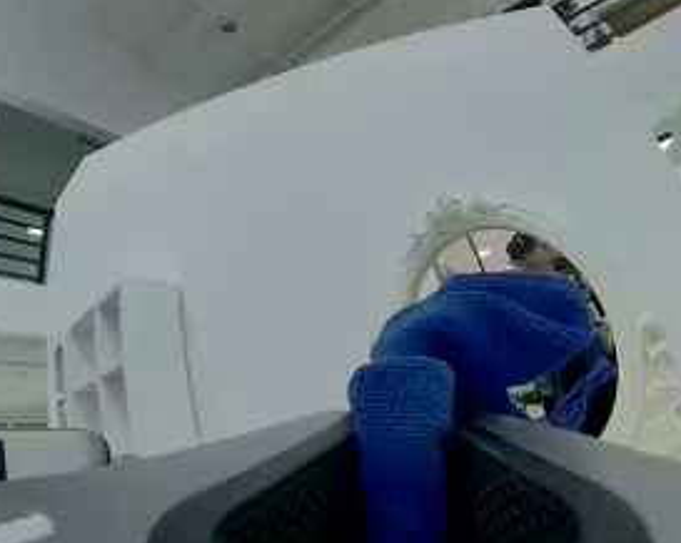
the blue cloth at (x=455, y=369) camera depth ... 4 inches
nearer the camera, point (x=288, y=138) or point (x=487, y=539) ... Point (x=487, y=539)
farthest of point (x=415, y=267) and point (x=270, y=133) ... Point (x=270, y=133)
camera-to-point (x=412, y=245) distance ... 36 inches
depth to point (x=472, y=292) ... 4 inches
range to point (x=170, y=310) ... 61 inches
